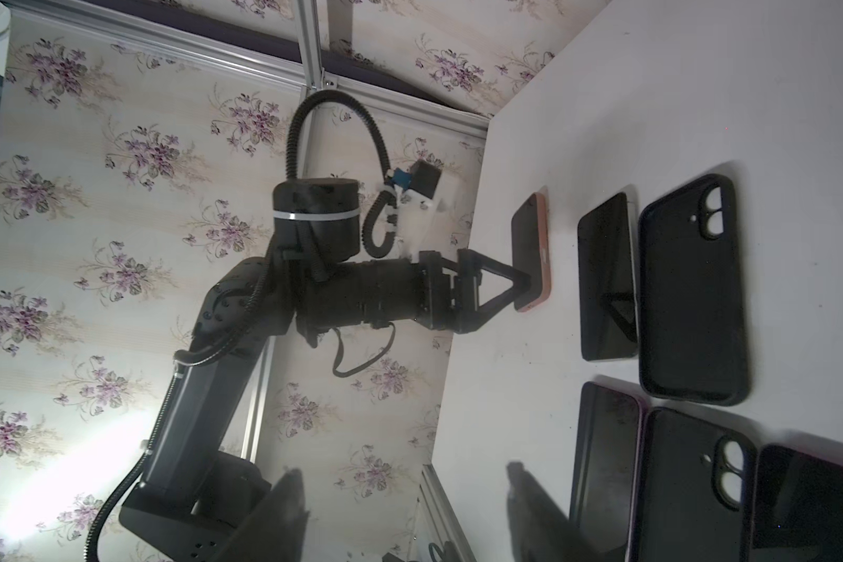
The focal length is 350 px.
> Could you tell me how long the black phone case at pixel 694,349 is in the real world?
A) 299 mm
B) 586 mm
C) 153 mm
C
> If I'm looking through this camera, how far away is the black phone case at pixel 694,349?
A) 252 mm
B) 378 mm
A
